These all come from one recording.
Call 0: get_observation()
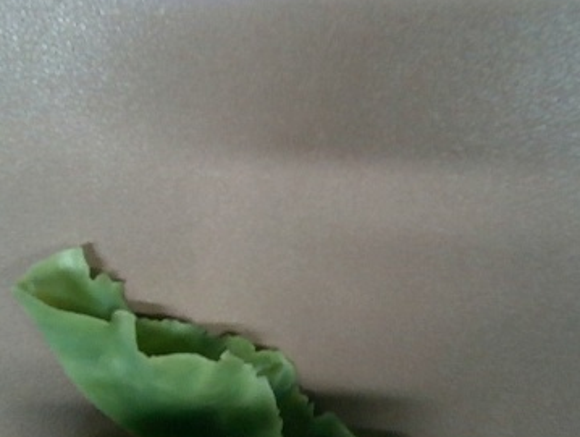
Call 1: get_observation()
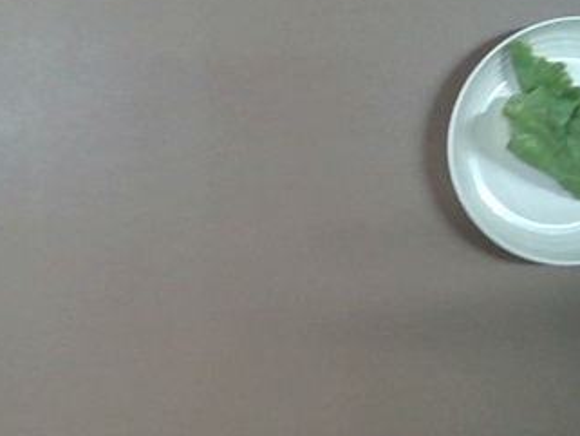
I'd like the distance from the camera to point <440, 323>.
roughly 62.1 centimetres
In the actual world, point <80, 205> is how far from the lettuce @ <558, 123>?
roughly 39.5 centimetres
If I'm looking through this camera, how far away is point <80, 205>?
roughly 58.3 centimetres
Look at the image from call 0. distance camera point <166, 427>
roughly 14.1 centimetres
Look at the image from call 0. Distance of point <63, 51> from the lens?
roughly 13.1 centimetres
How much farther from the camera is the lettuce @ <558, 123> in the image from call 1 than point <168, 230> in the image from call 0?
44.4 centimetres
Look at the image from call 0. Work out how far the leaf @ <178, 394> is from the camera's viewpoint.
roughly 13.6 centimetres
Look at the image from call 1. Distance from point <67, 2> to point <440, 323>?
roughly 41.6 centimetres
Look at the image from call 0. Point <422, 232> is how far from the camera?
roughly 14.0 centimetres
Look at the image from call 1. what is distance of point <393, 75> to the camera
roughly 59.6 centimetres
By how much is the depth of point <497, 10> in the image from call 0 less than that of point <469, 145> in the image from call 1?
46.6 centimetres
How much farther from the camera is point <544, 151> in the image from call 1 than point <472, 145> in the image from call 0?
44.8 centimetres
